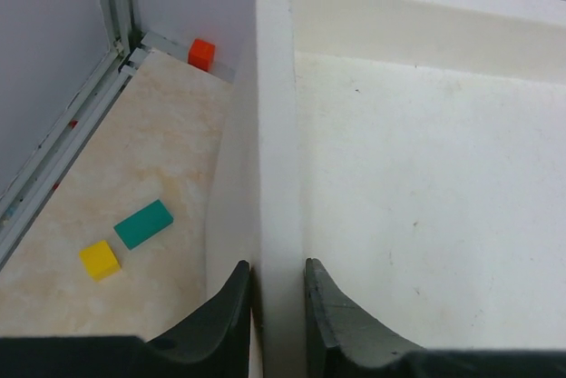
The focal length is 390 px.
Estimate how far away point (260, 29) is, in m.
0.152
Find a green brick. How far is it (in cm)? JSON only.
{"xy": [151, 220], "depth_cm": 37.8}
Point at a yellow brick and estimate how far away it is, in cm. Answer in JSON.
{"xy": [100, 261], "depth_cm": 34.3}
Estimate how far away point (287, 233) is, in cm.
13.3
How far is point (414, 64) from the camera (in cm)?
21.0
